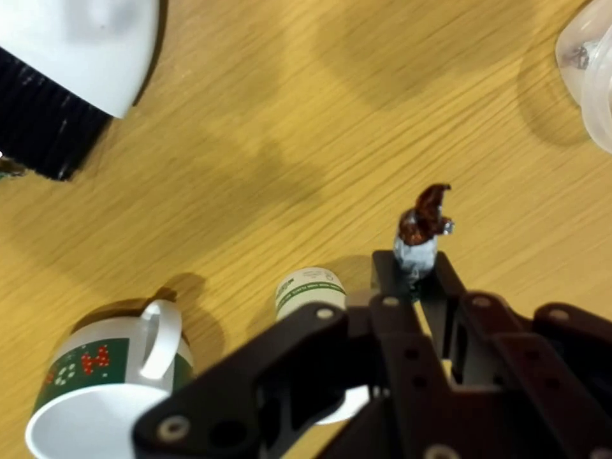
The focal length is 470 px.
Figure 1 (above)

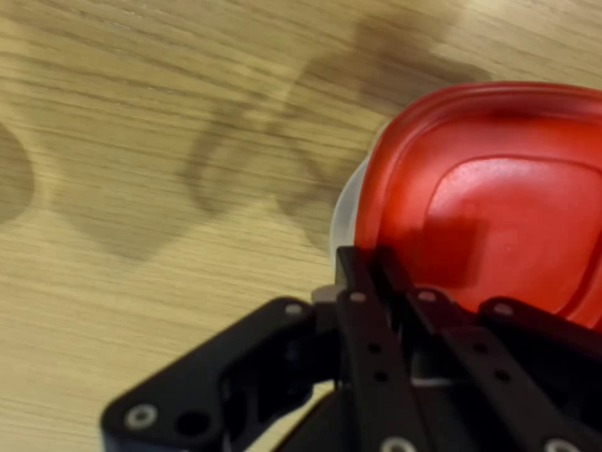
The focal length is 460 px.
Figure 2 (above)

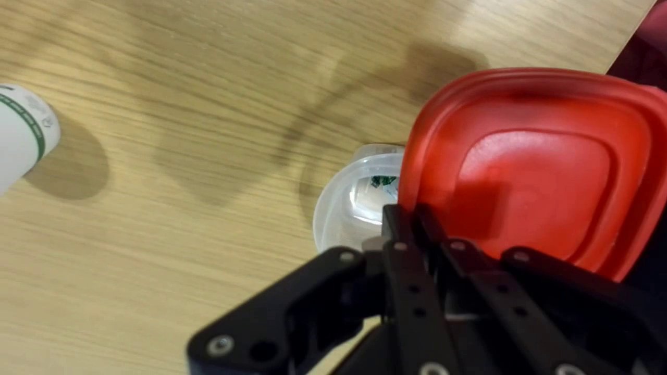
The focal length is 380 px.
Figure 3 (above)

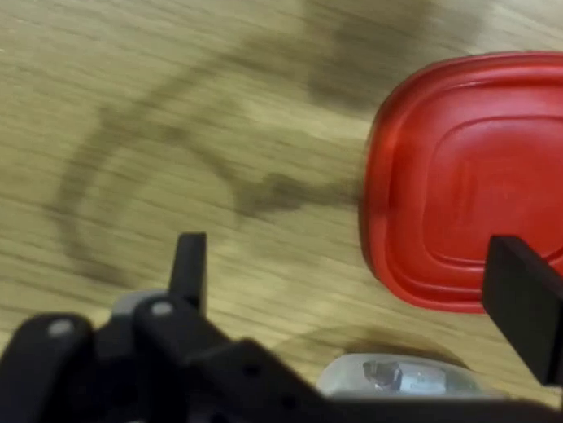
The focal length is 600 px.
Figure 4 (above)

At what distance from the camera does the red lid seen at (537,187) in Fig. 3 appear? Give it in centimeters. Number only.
17.7

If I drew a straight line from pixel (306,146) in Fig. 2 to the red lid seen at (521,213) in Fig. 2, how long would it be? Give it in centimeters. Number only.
13.8

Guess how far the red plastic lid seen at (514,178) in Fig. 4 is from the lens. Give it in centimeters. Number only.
25.5

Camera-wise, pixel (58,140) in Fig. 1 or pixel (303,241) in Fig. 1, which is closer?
pixel (58,140) in Fig. 1

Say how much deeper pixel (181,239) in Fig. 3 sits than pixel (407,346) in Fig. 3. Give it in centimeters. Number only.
31.0

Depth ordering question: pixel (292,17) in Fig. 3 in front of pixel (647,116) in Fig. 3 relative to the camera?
no

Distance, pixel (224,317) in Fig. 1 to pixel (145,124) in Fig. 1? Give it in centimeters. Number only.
19.6

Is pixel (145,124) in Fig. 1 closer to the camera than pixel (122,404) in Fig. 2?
no

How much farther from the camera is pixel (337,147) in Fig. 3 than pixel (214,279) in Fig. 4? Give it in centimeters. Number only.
4.9

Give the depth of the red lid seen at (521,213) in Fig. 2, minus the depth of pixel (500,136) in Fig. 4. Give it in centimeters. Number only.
-6.8

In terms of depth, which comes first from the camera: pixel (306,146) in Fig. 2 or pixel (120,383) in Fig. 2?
pixel (306,146) in Fig. 2

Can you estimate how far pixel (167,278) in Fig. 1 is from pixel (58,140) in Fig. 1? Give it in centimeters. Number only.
14.8

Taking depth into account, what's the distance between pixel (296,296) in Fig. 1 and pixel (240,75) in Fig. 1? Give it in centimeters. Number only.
18.1

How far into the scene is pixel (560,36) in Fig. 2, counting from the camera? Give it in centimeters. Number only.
24.7

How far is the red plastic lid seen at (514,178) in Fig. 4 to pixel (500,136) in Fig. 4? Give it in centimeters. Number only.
2.1

